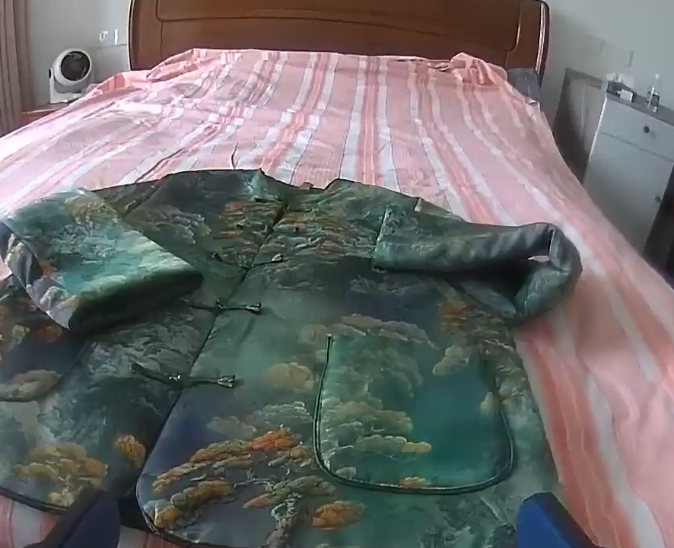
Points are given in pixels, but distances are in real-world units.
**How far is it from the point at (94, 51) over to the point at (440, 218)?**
246.0 centimeters

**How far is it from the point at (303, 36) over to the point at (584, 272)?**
174.2 centimeters

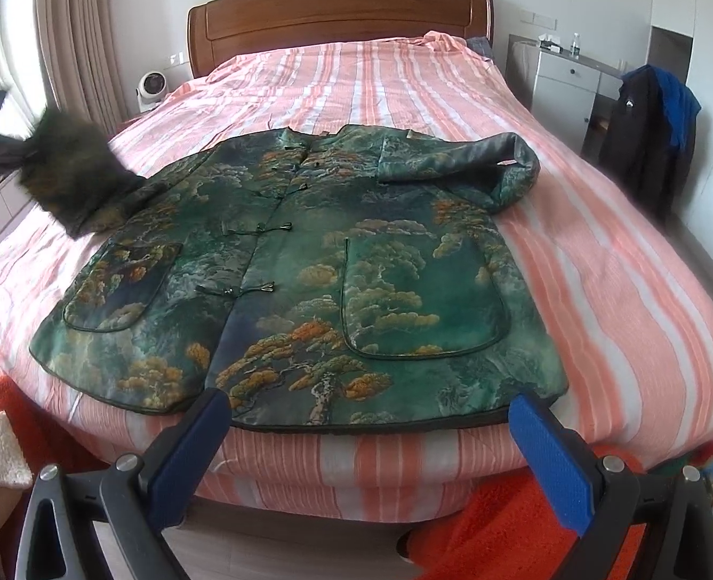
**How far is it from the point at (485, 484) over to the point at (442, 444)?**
7.7 centimeters

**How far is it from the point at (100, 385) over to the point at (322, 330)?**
21.5 centimeters

